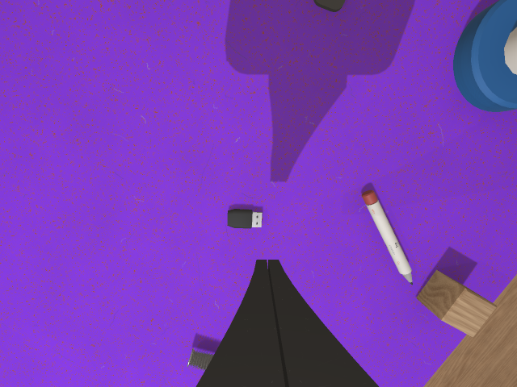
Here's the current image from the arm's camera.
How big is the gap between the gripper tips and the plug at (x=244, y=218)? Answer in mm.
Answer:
About 71 mm.
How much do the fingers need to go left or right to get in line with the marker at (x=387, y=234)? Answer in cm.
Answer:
Around 11.4 cm to the right.
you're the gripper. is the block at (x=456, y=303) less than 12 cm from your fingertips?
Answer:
nope
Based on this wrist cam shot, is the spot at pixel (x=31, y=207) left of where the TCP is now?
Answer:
yep
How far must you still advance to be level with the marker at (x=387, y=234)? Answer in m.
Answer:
I'd say 0.065 m.
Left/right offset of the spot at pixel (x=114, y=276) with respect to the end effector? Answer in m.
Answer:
0.145 m to the left.
